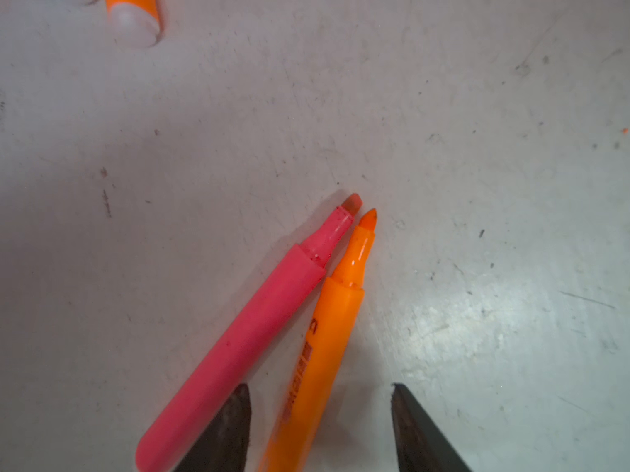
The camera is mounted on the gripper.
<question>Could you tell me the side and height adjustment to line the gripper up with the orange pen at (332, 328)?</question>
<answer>5 millimeters to the right and 21 millimeters up</answer>
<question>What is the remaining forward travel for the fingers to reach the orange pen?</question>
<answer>12 millimeters</answer>
